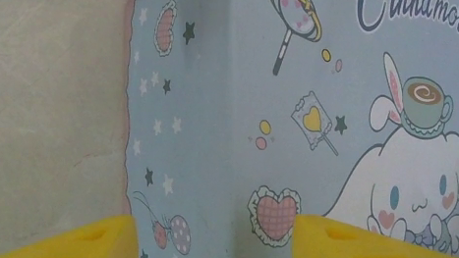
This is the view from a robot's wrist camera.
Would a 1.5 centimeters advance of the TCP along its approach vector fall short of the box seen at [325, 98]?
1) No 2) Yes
2
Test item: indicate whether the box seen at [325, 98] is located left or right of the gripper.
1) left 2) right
2
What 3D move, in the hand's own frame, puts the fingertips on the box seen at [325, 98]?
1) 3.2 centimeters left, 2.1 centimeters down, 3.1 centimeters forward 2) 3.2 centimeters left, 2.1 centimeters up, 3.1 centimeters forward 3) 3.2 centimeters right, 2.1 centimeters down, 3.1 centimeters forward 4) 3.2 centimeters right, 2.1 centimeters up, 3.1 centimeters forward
4
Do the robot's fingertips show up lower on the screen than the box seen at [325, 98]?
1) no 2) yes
2
